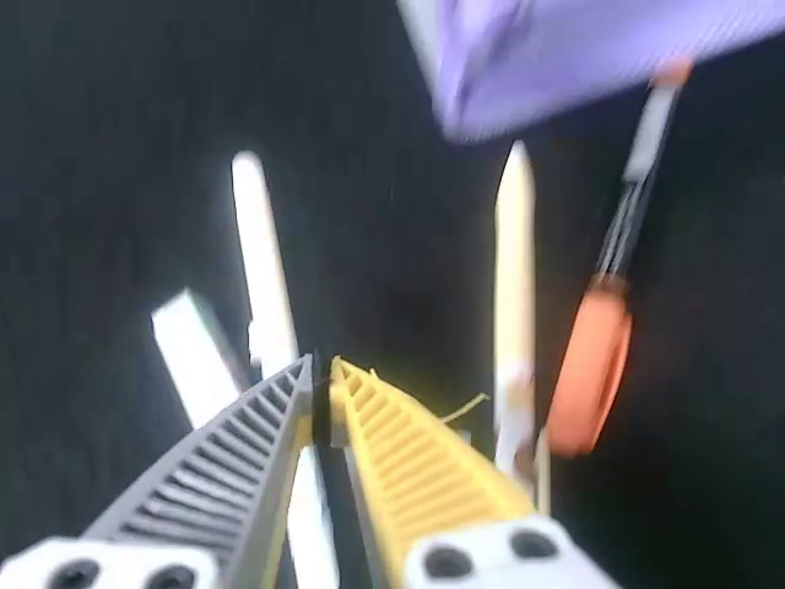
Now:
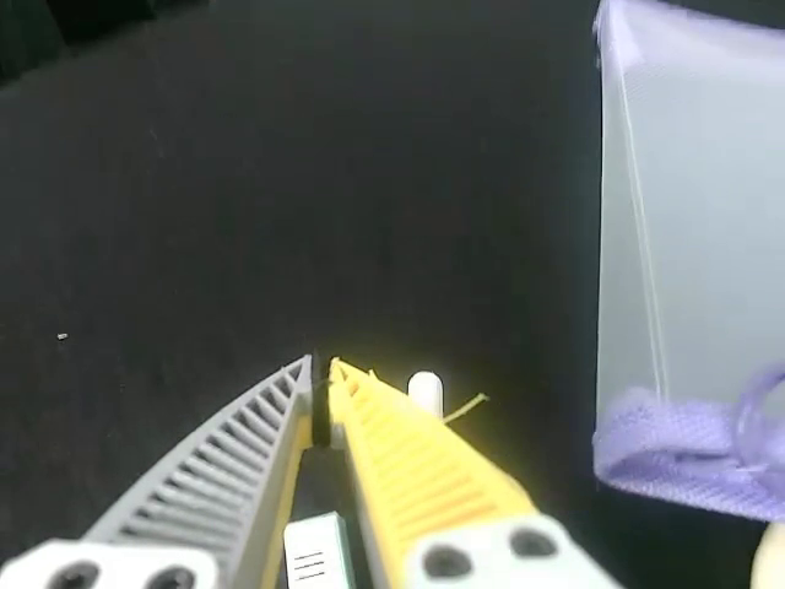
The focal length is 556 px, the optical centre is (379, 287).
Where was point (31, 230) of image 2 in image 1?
out of view
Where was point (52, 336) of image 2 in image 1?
out of view
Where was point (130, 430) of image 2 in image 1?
[55, 375]
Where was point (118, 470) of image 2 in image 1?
[56, 406]
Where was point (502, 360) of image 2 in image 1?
[323, 194]
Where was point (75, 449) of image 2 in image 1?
[18, 408]
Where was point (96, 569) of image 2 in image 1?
on the gripper
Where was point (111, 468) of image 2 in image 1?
[50, 408]
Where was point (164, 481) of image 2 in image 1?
on the gripper
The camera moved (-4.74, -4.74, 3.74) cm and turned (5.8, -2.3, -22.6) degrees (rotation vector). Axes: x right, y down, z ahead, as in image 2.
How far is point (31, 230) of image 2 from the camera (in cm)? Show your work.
In image 1: out of view, so can't triangulate
Depth by eye ≈ 28.9 cm
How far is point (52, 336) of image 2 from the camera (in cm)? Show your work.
In image 1: out of view, so can't triangulate
Depth by eye ≈ 24.6 cm
